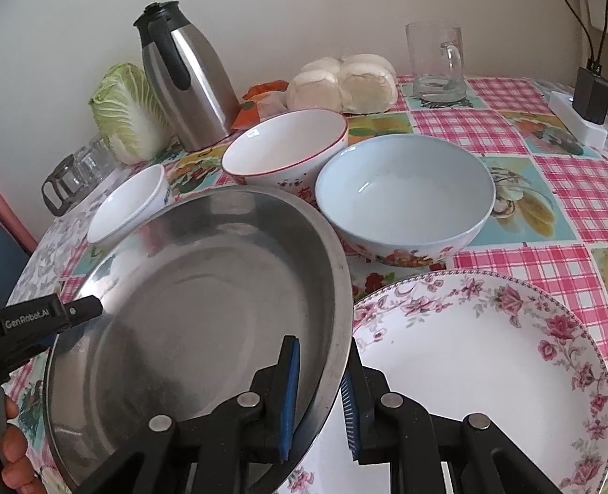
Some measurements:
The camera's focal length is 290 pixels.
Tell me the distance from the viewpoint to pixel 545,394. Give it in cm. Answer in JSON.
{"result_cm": 10.0}
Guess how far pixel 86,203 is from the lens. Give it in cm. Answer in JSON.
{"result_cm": 50.9}
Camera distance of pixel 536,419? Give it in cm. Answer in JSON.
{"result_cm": 9.4}
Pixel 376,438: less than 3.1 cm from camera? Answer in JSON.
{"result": false}
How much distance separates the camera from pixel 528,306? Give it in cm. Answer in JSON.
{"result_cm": 12.3}
